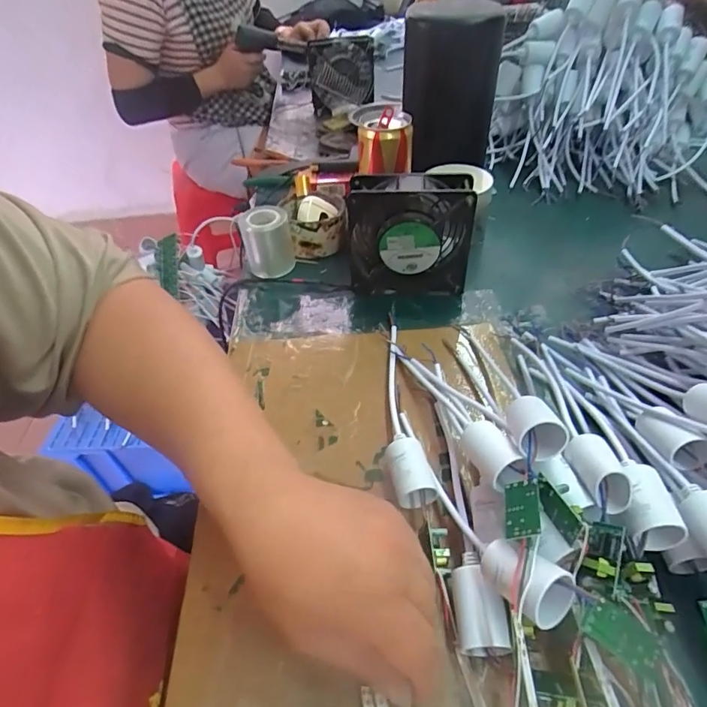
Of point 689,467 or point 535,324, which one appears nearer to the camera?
point 689,467

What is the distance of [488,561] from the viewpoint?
0.877 feet

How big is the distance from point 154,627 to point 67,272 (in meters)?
0.240

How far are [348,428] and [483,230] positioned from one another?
335 millimetres

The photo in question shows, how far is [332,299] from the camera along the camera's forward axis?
1.715 feet

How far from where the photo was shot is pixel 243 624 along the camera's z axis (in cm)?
29.1

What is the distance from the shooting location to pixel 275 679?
0.268m

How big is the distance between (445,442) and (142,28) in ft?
3.670

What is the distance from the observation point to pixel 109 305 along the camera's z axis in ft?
1.039

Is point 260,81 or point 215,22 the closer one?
point 215,22

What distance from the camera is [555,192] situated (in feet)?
2.162

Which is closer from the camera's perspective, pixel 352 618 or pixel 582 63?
pixel 352 618

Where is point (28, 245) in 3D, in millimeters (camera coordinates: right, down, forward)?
(-190, -63, 275)

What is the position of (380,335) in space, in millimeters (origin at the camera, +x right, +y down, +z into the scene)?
(27, -18, 464)

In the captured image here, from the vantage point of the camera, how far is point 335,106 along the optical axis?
0.877 meters

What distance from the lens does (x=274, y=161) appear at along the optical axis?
2.428 feet

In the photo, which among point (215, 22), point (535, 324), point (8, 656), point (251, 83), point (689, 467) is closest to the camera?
point (8, 656)

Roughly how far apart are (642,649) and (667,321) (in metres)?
0.254

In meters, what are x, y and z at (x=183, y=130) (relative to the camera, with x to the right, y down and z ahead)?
(-0.435, -0.571, 1.205)

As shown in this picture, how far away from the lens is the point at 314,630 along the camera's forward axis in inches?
9.04

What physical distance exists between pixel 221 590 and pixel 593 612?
21.9cm

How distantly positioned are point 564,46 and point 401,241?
0.431 m

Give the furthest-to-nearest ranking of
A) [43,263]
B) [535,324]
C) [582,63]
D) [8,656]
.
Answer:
[582,63] → [535,324] → [43,263] → [8,656]
